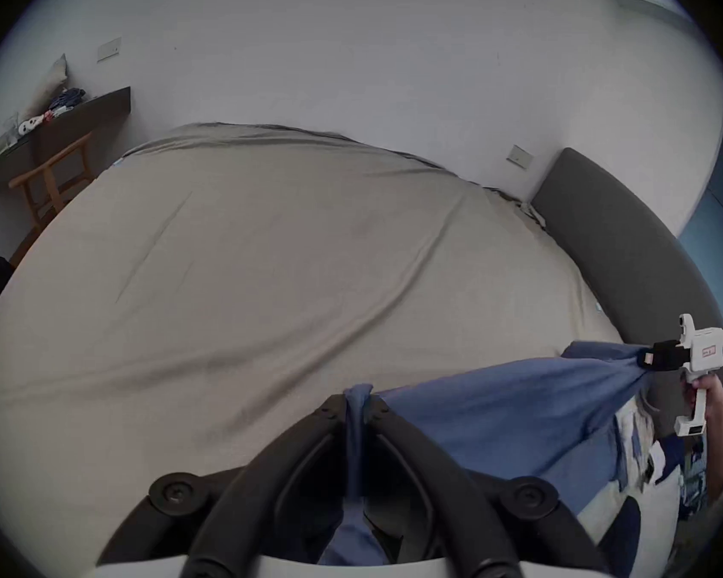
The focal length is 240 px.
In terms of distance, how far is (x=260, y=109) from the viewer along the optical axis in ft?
2.577

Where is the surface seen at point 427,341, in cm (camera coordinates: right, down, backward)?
(9.9, 7.7, -34.8)

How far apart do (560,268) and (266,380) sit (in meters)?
1.077

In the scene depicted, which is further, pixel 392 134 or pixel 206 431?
pixel 392 134

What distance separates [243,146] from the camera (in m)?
0.654

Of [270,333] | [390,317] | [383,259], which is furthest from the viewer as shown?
[383,259]

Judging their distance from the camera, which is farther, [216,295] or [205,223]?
[205,223]

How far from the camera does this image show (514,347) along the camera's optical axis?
0.396 meters

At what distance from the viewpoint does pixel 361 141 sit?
3.166 feet

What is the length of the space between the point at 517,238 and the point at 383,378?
2.633ft

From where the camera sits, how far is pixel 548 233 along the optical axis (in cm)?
108.2

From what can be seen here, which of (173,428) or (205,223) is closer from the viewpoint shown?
(173,428)

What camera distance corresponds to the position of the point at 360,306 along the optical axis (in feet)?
1.153

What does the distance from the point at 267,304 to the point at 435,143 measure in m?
1.091

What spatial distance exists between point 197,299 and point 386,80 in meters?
1.045

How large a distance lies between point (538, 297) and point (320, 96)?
1064mm

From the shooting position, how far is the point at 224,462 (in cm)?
17.0

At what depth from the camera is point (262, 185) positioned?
50.6 cm

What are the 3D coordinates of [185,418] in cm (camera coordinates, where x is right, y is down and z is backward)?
(-17.9, 13.2, -18.2)

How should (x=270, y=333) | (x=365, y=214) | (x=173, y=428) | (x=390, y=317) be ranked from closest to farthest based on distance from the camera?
(x=173, y=428) → (x=270, y=333) → (x=390, y=317) → (x=365, y=214)

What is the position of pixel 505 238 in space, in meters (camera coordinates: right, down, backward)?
(0.494, -0.176, -0.735)

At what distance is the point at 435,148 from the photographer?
1.012 metres

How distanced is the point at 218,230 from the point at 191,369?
0.254m
